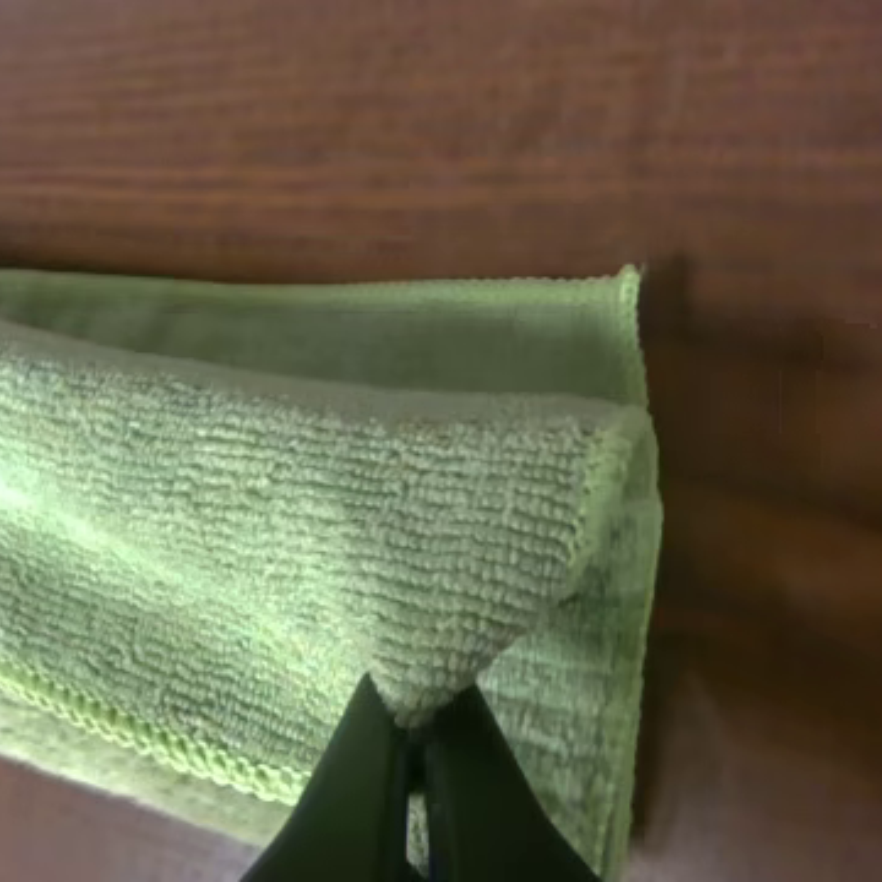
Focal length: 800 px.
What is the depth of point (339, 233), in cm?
17.8
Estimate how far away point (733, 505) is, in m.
0.137
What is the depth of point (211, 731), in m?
0.145
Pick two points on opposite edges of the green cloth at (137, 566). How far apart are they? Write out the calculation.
Real size ≈ 11.7 cm
Edge pixels: (131, 796), (145, 279)
Size in pixels = √((145 - 131)² + (796 - 279)²) = 517 px
